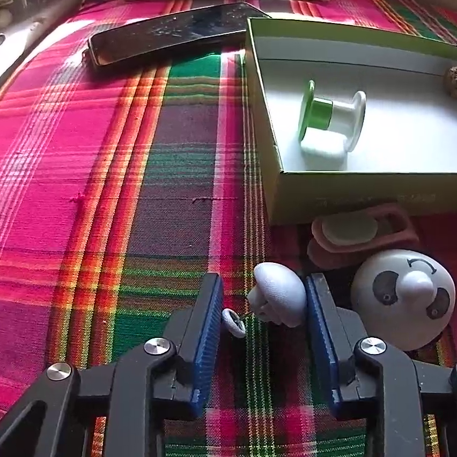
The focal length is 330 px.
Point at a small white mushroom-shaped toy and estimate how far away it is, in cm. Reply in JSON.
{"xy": [279, 300], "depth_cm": 10.3}
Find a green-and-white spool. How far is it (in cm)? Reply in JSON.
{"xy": [329, 116], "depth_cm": 16.7}
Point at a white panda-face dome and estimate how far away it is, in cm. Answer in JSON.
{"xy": [401, 299], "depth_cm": 10.8}
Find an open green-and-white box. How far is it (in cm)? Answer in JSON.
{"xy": [424, 178], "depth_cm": 12.9}
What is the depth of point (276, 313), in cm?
10.6
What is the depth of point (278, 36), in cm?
21.5
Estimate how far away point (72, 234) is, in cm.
13.6
